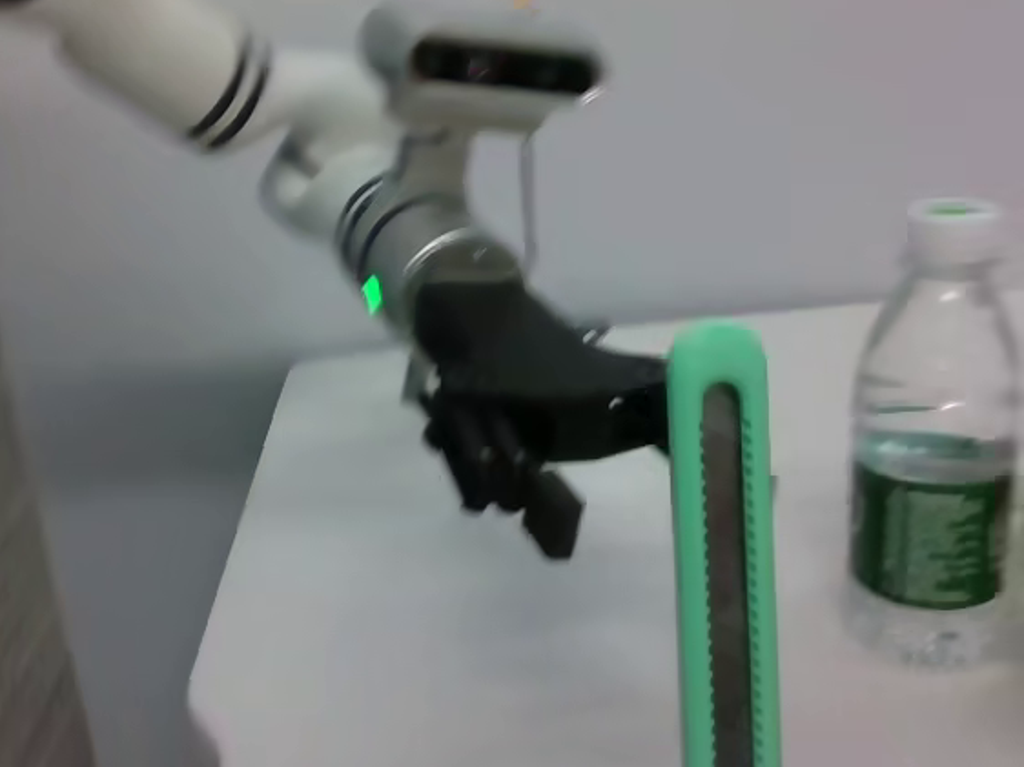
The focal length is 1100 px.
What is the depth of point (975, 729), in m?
0.404
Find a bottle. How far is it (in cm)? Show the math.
Location: (933, 441)
Opposite edges: (930, 665), (939, 199)
Apparent size = √((939 − 930)² + (665 − 199)²) = 466 px
True size ≈ 18.2 cm
Distance from the camera = focal length × true size ÷ apparent size = 1100 × 18.2 ÷ 466 = 43.0 cm
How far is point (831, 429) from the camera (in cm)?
64.9
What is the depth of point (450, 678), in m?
0.460
